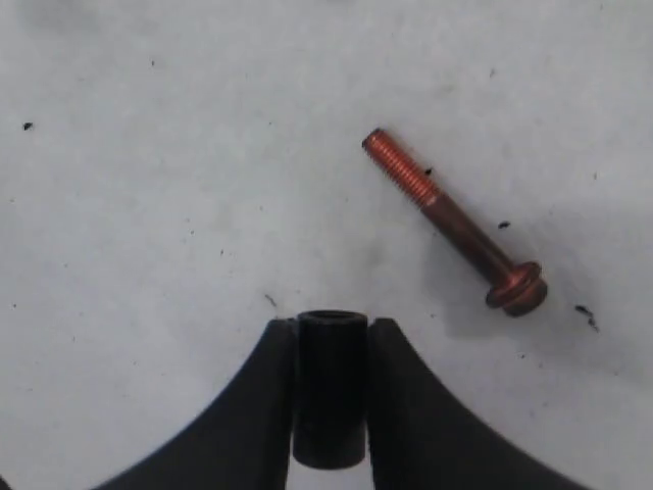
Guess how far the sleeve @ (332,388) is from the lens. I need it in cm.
10.7 cm.
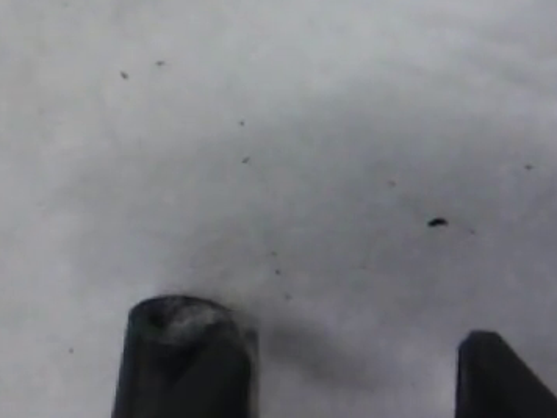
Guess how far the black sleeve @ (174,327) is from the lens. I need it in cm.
12.4 cm.
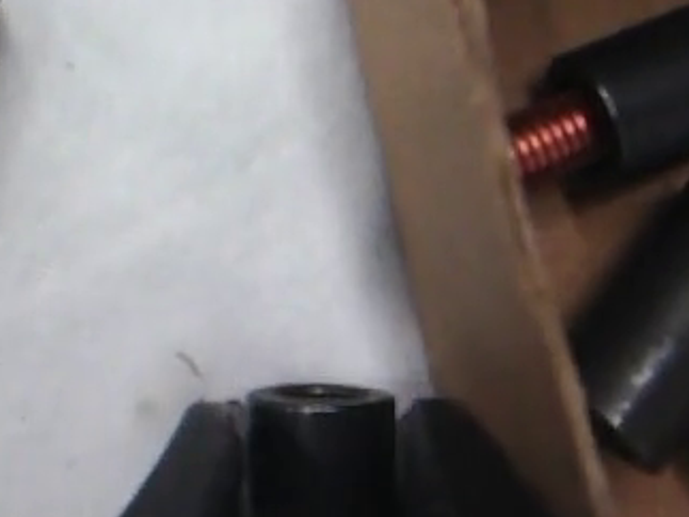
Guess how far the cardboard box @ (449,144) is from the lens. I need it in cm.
10.0 cm.
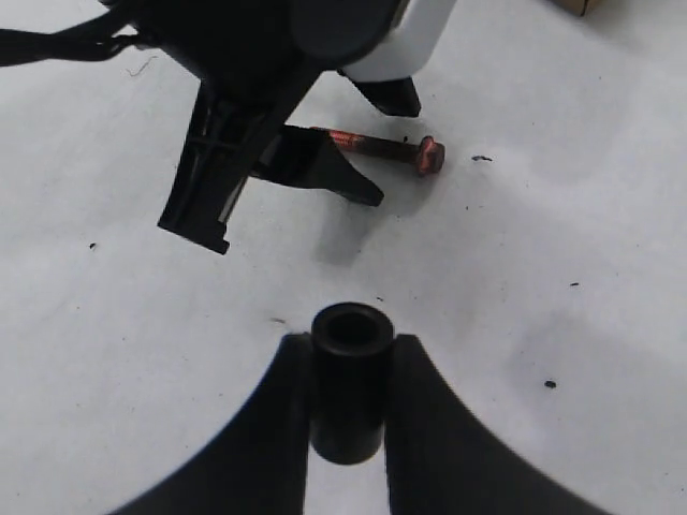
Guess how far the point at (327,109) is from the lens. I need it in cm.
29.4 cm.
